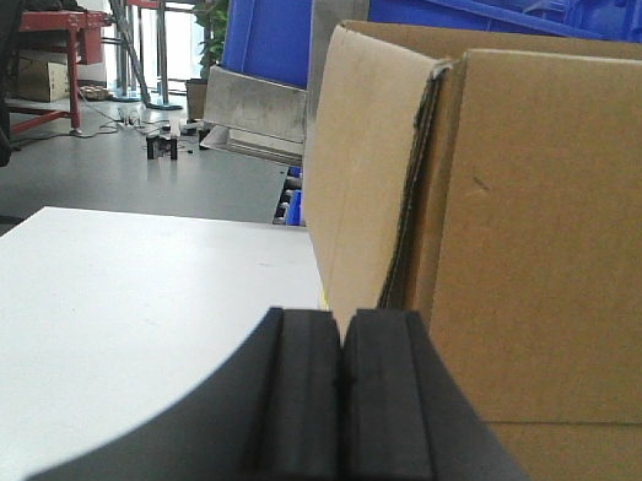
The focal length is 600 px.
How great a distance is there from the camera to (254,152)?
0.778m

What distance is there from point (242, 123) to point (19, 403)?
44.3 centimetres

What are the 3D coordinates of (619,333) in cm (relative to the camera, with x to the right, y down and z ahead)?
(10.7, 3.3, 21.7)

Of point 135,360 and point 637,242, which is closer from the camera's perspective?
point 637,242

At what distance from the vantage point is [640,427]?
0.236 metres

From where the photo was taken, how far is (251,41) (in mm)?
740

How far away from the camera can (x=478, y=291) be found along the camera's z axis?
206mm

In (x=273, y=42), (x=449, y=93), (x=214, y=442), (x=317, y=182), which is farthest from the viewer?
(x=273, y=42)

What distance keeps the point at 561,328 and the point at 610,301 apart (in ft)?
0.063

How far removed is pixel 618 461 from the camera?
24.1 cm

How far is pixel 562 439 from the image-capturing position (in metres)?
0.234

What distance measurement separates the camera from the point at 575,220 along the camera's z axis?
0.653 feet

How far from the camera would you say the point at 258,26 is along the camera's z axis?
2.404 feet

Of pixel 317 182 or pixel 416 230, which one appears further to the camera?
pixel 317 182

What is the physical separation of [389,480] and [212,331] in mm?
457

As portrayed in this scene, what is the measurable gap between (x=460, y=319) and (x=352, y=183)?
0.335 ft

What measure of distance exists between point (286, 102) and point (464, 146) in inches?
23.06

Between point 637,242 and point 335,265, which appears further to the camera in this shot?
point 335,265

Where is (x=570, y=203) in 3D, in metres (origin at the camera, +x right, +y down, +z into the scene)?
(0.082, -0.012, 0.197)

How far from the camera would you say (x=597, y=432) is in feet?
0.769

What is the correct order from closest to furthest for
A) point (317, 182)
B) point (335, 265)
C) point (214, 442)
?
point (214, 442)
point (335, 265)
point (317, 182)

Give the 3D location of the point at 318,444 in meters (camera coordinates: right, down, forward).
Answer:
(0.000, 0.026, 0.076)

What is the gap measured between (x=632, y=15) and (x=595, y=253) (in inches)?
27.90
